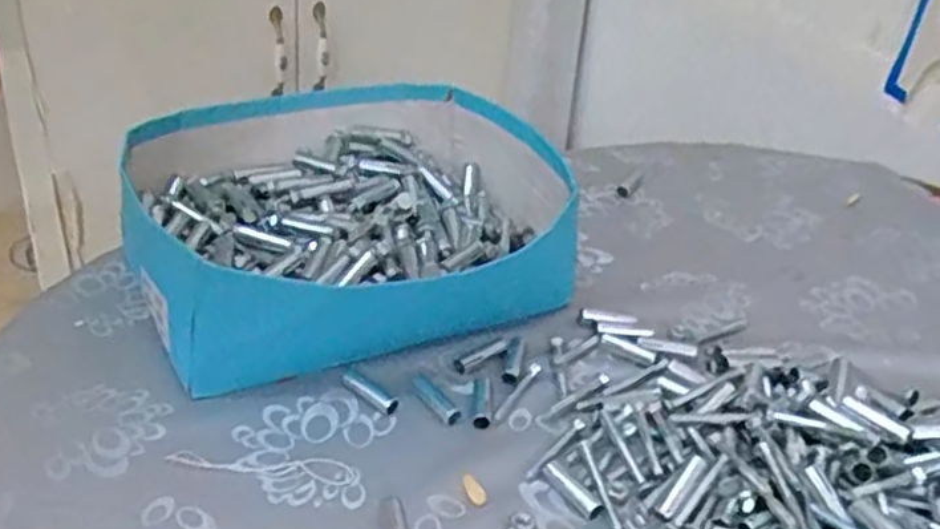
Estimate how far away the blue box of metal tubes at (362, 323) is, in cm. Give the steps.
Endpoints: (129, 269), (566, 162)
Physical size ≈ 32.2 cm
Apparent size = √((566 − 129)² + (269 − 162)²) = 450 px
Focal length ≈ 880 px
Distance = focal length × physical size / apparent size = 880 × 32.2 / 450 = 63.0 cm
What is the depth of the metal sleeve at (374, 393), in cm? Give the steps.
Endpoints: (343, 374), (396, 411)
Physical size ≈ 4.0 cm
Apparent size = √((396 − 343)² + (411 − 374)²) = 65 px
Distance = focal length × physical size / apparent size = 880 × 4.0 / 65 = 54.2 cm
